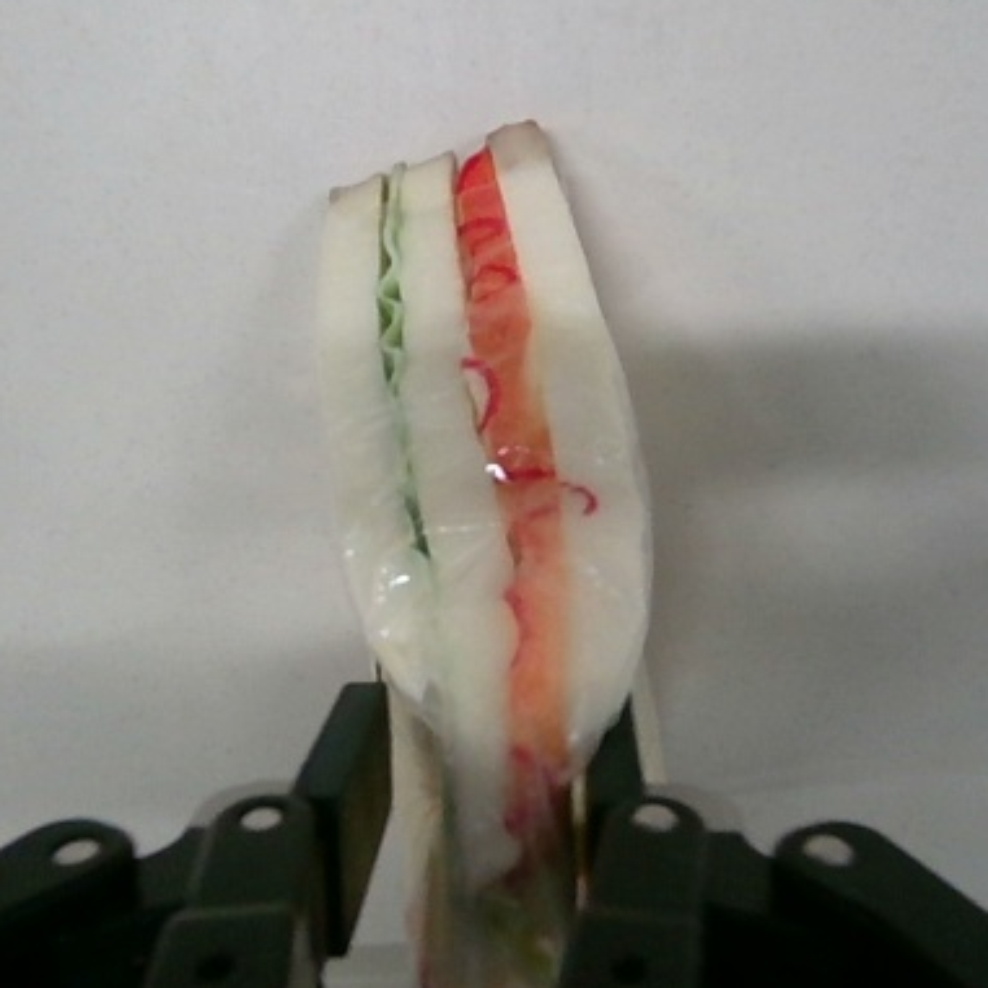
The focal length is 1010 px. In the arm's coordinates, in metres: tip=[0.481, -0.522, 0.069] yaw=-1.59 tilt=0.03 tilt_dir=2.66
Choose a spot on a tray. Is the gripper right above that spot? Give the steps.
Tray: at (958, 110)
Spot straight below the gripper: (490, 737)
Gap right in the image ≈ 0.093 m
Gap up in the image ≈ 0.105 m
Image right, in the arm's axes = (cos(yaw), sin(yaw)) = (cos(-1.59), sin(-1.59)) = (-0.019, -1.000)
Image up, in the arm's axes = (-sin(yaw), cos(yaw)) = (1.000, -0.019)
Move = gap right × image right + gap up × image up = 0.093 × (-0.019, -1.000) + 0.105 × (1.000, -0.019) = (0.103, -0.095) m
New position = tip + move = (0.481, -0.522) + (0.103, -0.095) = (0.584, -0.617) m
Distance to move = √(0.103² + (-0.095)²) = 0.140 m
Lined up (within 0.02 m)? 0.140 ≥ 0.02, so no
